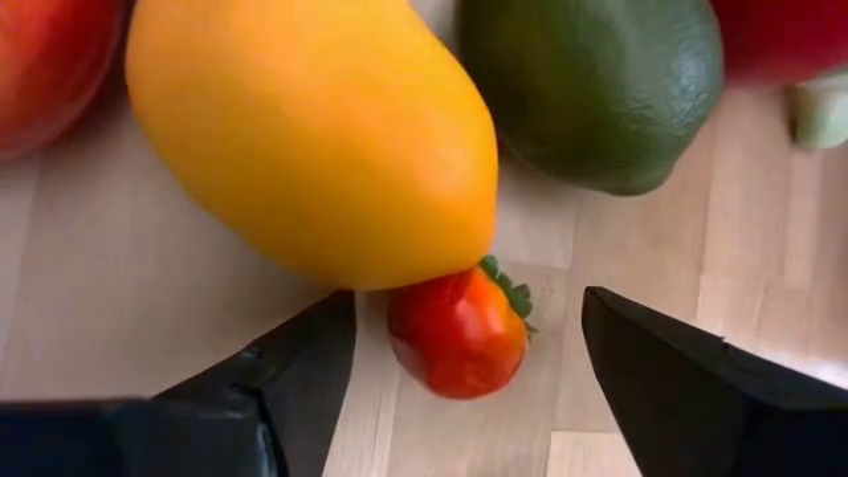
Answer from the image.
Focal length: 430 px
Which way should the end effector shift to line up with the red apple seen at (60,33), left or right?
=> left
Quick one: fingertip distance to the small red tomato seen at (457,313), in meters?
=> 0.018 m
